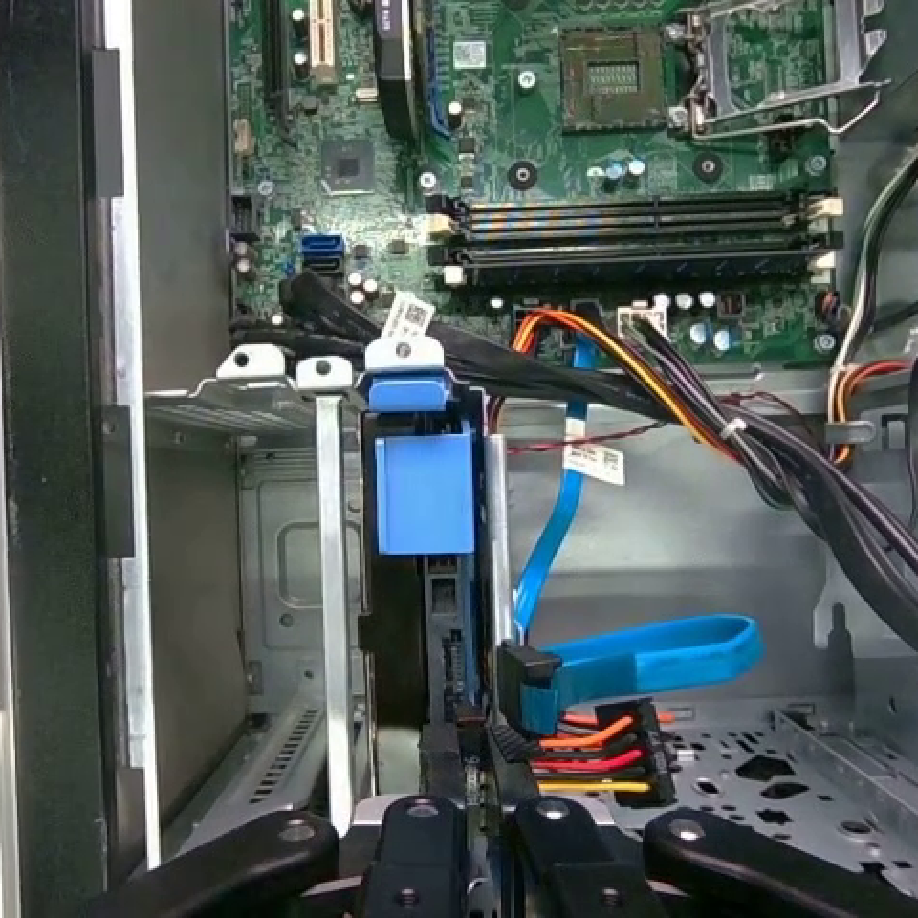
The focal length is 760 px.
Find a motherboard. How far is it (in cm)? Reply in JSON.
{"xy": [492, 161], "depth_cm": 31.2}
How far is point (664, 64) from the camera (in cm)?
30.9
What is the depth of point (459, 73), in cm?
31.3
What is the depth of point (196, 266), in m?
0.259
